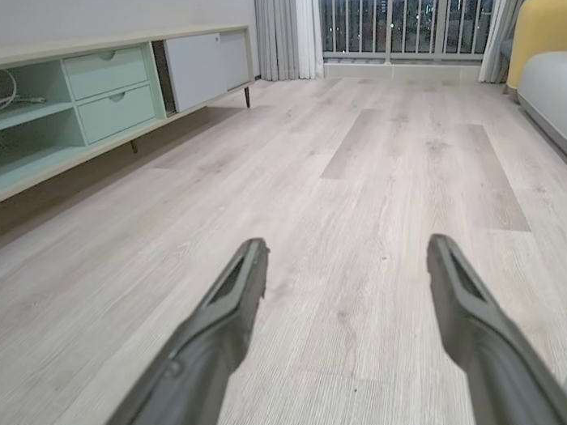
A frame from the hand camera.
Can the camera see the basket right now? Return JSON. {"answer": false}
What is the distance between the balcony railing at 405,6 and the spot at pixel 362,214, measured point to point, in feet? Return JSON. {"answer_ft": 10.1}
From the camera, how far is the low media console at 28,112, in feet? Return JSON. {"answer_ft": 4.4}
